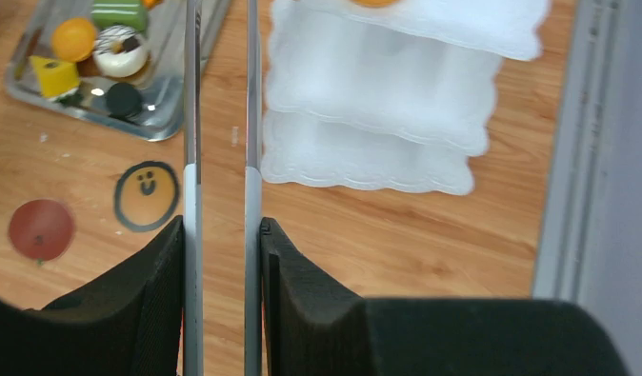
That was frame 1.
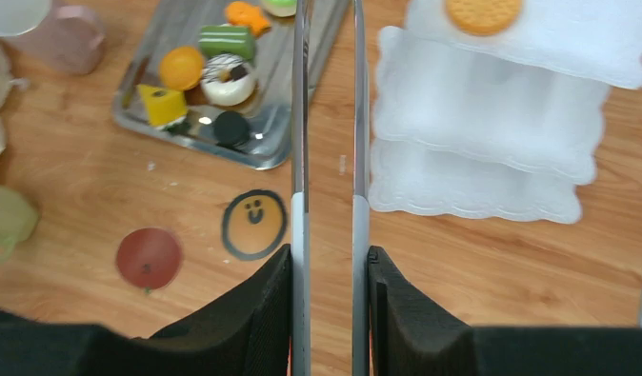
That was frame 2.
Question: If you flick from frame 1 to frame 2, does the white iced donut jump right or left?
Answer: right

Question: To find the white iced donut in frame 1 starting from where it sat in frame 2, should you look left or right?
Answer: left

